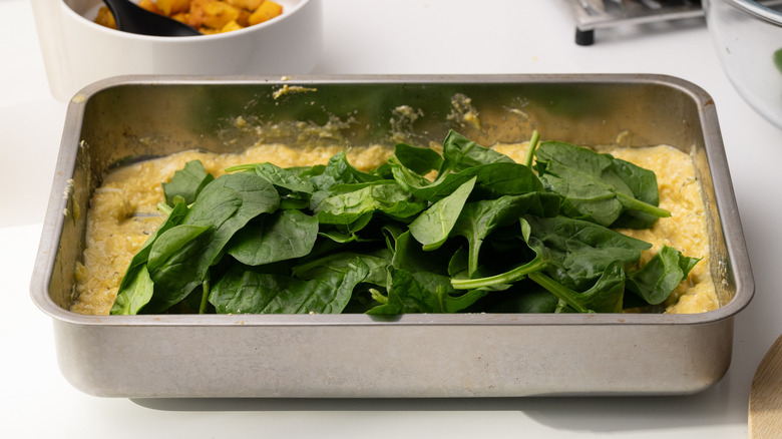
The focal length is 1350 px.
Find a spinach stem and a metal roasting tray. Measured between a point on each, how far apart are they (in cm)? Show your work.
Spinach stem: at (500, 277), depth ≈ 60.9 cm
Metal roasting tray: at (387, 340), depth ≈ 59.5 cm
Difference in the image plane ≈ 5.8 cm
Depth difference = 60.9 - 59.5 = 1.4 cm
Total distance = sqrt(difference in the image plane^2 + depth difference^2) = sqrt(5.8^2 + 1.4^2) = 6.0 cm
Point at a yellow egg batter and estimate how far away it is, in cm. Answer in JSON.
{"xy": [141, 214], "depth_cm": 72.4}
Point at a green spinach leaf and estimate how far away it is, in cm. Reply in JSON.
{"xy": [599, 184], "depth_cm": 69.8}
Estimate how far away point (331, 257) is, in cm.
64.9
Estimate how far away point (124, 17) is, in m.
0.78
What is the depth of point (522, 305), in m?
0.63
